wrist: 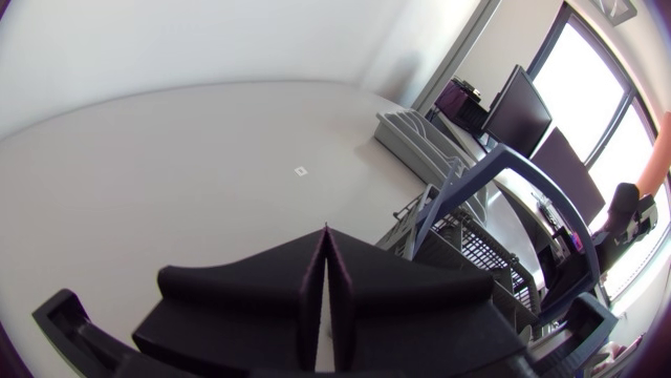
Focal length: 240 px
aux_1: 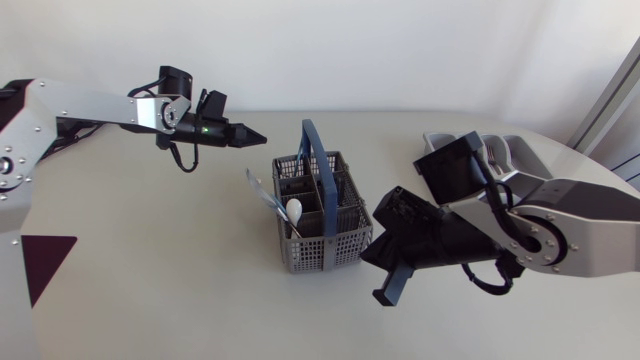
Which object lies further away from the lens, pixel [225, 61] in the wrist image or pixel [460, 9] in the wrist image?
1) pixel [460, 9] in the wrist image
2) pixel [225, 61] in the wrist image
1)
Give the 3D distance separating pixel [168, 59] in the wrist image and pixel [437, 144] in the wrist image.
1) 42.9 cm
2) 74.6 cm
2)
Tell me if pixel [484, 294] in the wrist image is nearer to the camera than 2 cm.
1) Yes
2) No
2)
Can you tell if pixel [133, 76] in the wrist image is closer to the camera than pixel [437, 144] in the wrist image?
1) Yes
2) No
1)
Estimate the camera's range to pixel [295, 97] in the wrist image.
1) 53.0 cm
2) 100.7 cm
1)
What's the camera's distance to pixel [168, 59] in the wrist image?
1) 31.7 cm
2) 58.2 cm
1)
